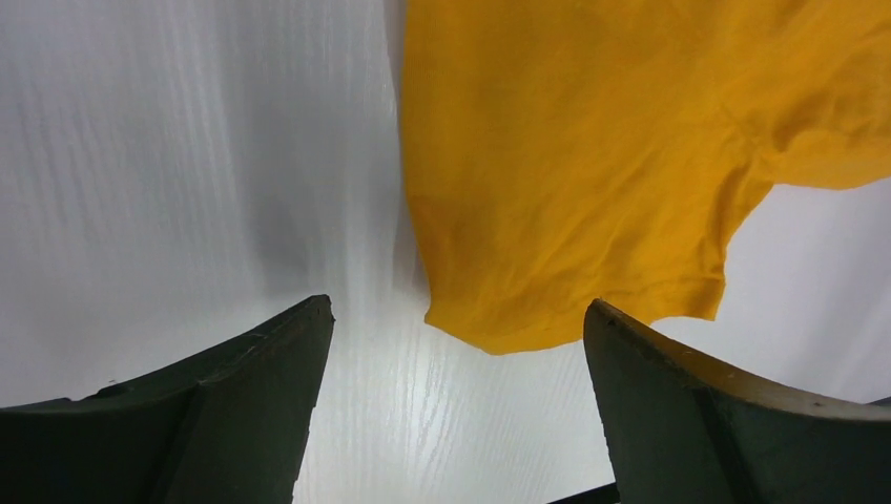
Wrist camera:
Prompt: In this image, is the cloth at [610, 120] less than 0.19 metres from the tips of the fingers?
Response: Yes

